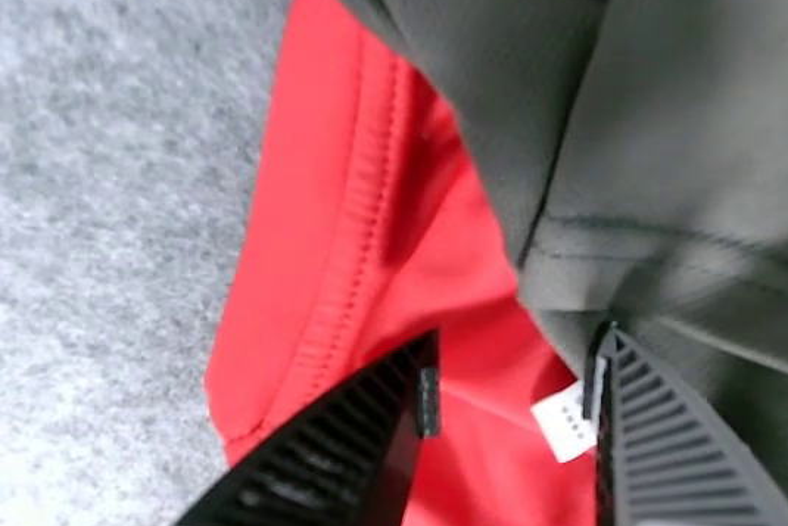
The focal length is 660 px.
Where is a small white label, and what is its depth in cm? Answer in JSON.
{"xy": [563, 425], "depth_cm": 14.3}
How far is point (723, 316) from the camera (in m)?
0.126
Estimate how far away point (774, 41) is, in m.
0.110
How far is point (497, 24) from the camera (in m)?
0.114
